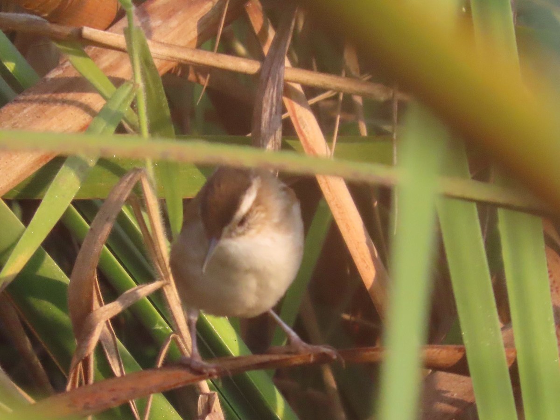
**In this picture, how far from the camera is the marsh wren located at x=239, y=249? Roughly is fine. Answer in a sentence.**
The marsh wren located at x=239, y=249 lies at roughly 39 cm from the camera.

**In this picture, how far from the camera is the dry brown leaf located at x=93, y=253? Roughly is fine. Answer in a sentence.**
The dry brown leaf located at x=93, y=253 lies at roughly 34 cm from the camera.

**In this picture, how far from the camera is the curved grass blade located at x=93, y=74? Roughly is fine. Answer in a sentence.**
The curved grass blade located at x=93, y=74 lies at roughly 38 cm from the camera.

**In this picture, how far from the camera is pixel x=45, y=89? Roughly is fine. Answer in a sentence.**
Pixel x=45, y=89 lies at roughly 41 cm from the camera.

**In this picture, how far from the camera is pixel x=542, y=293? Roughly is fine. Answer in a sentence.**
Pixel x=542, y=293 lies at roughly 29 cm from the camera.

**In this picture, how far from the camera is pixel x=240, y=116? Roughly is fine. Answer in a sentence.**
Pixel x=240, y=116 lies at roughly 51 cm from the camera.

